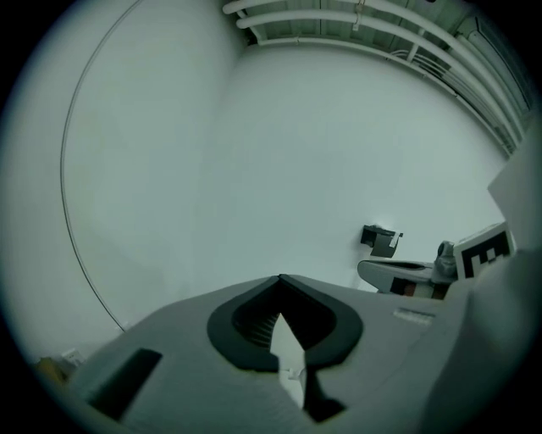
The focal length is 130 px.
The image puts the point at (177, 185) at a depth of 60.3 centimeters.
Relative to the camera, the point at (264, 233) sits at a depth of 68.7 centimeters.
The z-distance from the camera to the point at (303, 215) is 63.8 centimeters.
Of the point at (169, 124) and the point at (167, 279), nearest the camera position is the point at (169, 124).
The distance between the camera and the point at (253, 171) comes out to 68.0 centimeters.
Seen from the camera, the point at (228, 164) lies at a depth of 71.1 centimeters.
